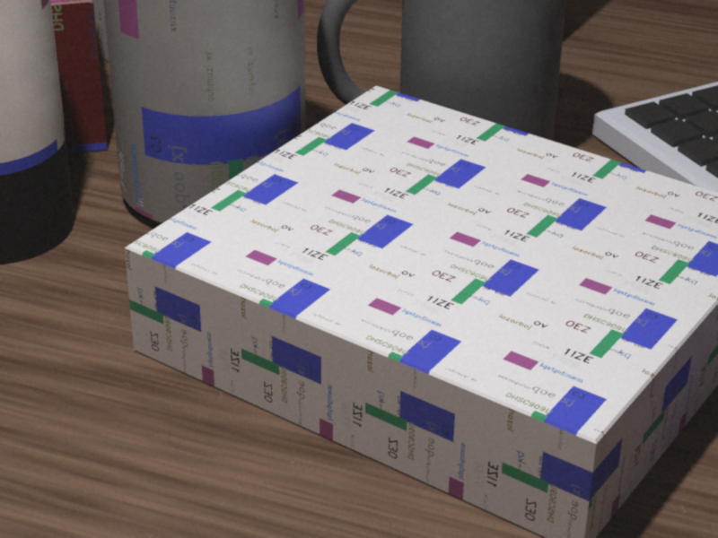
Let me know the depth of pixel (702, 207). roughly 54 cm
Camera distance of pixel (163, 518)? roughly 47 cm
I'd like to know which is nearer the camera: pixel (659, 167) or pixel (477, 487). pixel (477, 487)
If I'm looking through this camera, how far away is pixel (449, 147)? roughly 58 cm
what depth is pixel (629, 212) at roughly 54 cm
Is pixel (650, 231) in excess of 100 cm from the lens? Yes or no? no
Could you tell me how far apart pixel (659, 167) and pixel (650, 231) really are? roughly 12 cm
